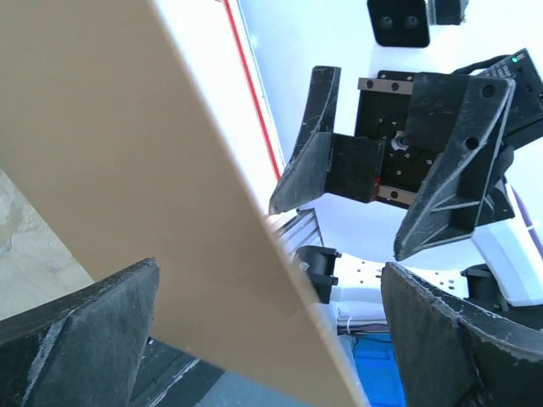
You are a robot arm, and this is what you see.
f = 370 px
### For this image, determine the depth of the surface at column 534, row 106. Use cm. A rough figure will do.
It's 27cm away.

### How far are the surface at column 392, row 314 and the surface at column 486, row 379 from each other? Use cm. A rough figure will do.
About 6cm, straight-line.

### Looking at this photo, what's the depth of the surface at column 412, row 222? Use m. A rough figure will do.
The camera is 0.19m from the surface at column 412, row 222.

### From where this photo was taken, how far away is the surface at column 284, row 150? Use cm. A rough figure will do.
Roughly 87cm.

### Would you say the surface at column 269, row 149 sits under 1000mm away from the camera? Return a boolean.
true

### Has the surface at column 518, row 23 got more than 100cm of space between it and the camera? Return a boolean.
false

